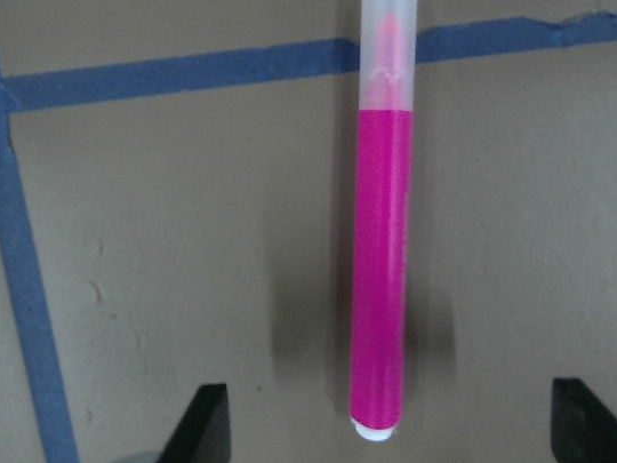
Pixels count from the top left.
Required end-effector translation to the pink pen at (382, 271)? 0.1 inches left; 1.5 inches up; 0.2 inches back
